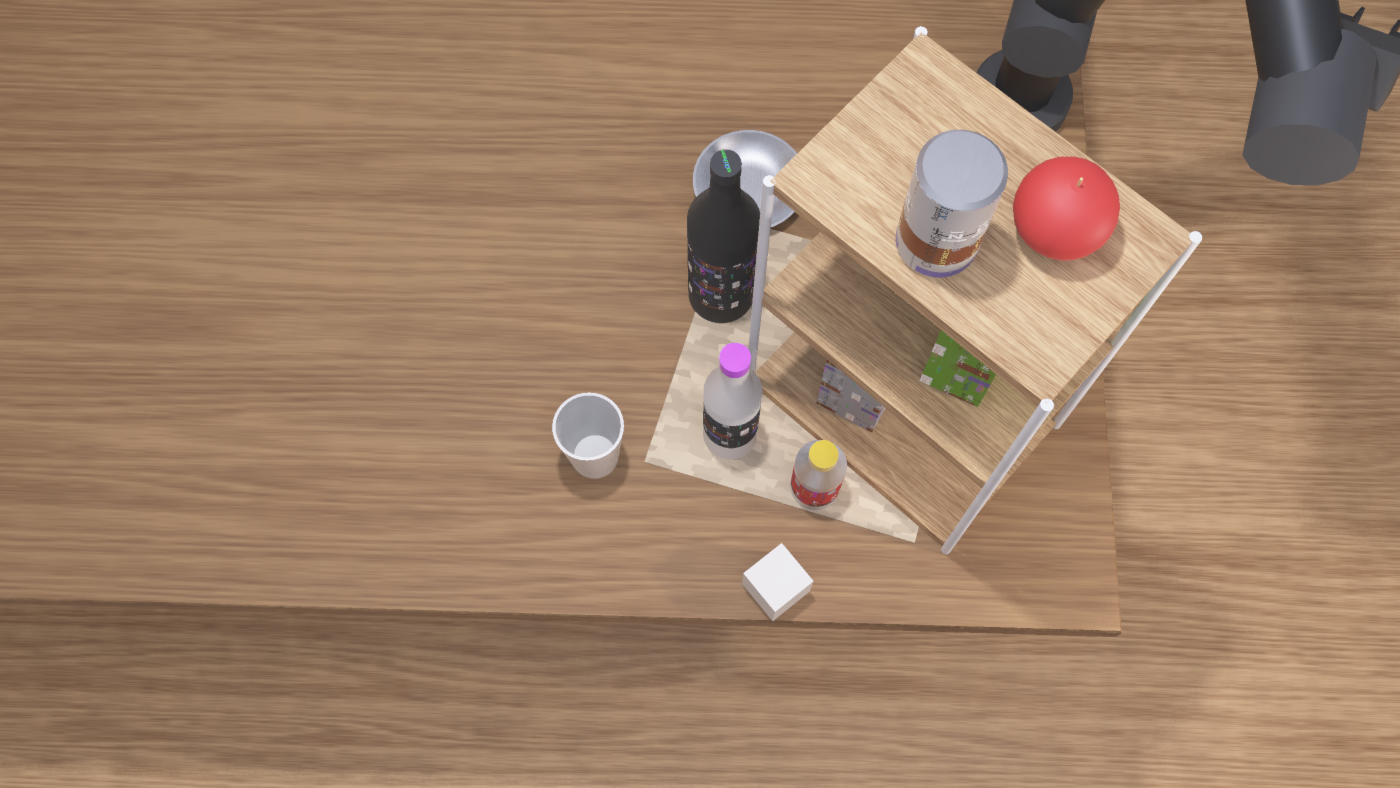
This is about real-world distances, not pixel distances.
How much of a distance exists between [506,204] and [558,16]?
26.6cm

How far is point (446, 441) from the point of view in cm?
155.8

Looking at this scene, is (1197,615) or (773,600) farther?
(1197,615)

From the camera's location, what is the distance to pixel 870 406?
1.477 metres

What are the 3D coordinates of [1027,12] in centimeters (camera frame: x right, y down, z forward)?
(34.9, -40.6, 149.7)

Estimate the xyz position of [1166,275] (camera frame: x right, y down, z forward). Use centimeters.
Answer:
(39.2, -10.0, 118.3)

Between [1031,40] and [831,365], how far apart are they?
421 mm

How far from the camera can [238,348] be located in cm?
159.5

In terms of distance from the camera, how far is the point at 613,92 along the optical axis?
5.609 ft

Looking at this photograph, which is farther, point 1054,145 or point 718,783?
point 718,783

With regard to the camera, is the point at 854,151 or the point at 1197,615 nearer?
the point at 854,151

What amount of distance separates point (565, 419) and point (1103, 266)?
0.606m

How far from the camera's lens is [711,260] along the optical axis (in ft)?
4.765

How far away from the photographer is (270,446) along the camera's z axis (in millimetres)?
1556

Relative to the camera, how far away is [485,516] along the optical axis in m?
1.529

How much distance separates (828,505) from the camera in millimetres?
1524

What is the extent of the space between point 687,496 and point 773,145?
0.437m
